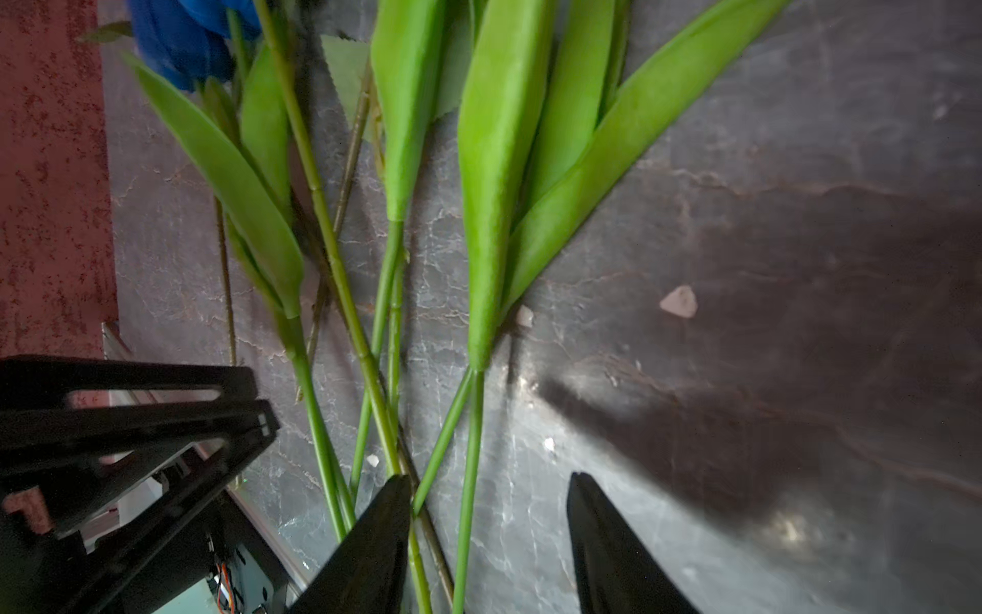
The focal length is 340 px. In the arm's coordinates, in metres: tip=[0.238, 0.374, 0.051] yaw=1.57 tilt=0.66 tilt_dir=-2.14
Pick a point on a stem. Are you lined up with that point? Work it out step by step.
Stem: pixel (478, 374)
Spot straight below the gripper: (541, 438)
Gap right in the picture ~ -0.017 m
Gap up in the picture ~ 0.024 m
Picture right, in the arm's axes = (cos(yaw), sin(yaw)) = (cos(1.57), sin(1.57)) = (0.001, 1.000)
Picture up, in the arm's axes = (-sin(yaw), cos(yaw)) = (-1.000, 0.001)
Move = gap right * picture right + gap up * picture up = -0.017 * (0.001, 1.000) + 0.024 * (-1.000, 0.001) = (-0.024, -0.017) m
Goal = tip + move = (0.238, 0.374) + (-0.024, -0.017) = (0.214, 0.357) m
Distance to move = sqrt((-0.024)**2 + (-0.017)**2) = 0.029 m
Lined up (within 0.02 m)? 0.029 >= 0.02, so no
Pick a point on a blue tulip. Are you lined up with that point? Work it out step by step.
Blue tulip: pixel (185, 52)
Spot straight below the gripper: (541, 438)
Gap right in the picture ~ -0.154 m
Gap up in the picture ~ 0.144 m
Picture right, in the arm's axes = (cos(yaw), sin(yaw)) = (cos(1.57), sin(1.57)) = (0.001, 1.000)
Picture up, in the arm's axes = (-sin(yaw), cos(yaw)) = (-1.000, 0.001)
Move = gap right * picture right + gap up * picture up = -0.154 * (0.001, 1.000) + 0.144 * (-1.000, 0.001) = (-0.144, -0.154) m
Goal = tip + move = (0.238, 0.374) + (-0.144, -0.154) = (0.094, 0.220) m
Distance to move = sqrt((-0.144)**2 + (-0.154)**2) = 0.211 m
Lined up (within 0.02 m)? 0.211 >= 0.02, so no
